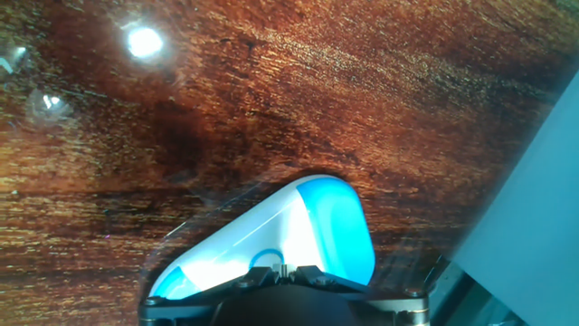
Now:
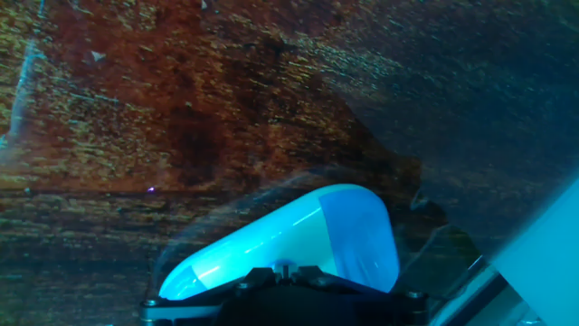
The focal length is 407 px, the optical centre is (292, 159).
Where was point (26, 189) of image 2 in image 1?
[14, 192]
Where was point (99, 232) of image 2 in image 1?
[86, 237]
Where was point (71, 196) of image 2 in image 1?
[59, 197]
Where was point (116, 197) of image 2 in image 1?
[103, 198]
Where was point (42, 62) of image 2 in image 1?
[35, 58]
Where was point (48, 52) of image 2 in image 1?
[41, 48]
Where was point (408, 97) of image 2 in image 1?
[365, 88]
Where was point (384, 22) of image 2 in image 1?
[339, 19]
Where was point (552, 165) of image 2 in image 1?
[493, 151]
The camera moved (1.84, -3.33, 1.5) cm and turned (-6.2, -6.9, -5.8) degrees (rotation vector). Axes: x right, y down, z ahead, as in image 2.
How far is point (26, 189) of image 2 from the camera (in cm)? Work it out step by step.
Match in image 1: (14, 192)
Lens distortion: small
Corrected for the turn = (14, 192) rotated by (6.2, 6.9, 5.8) degrees = (81, 123)
Shift in y = 123 - 189 = -66 px
Pixels from centre = 123 - 159 = -36 px
Depth = (focal length × move down - pixels from centre × move ahead) / shift = (407 × (-3.33) - (-36) × 1.5) / (-66) = (-1355.31 - (-54)) / (-66) = -1301.31 / (-66) = 19.7 cm
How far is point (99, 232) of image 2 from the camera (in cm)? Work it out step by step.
Match in image 1: (86, 237)
Lens distortion: small
Corrected for the turn = (86, 237) rotated by (6.2, 6.9, 5.8) degrees = (142, 172)
Shift in y = 172 - 232 = -60 px
Pixels from centre = 172 - 159 = 13 px
Depth = (focal length × move down - pixels from centre × move ahead) / shift = (407 × (-3.33) - 13 × 1.5) / (-60) = (-1355.31 - 19.5) / (-60) = -1374.81 / (-60) = 22.9 cm
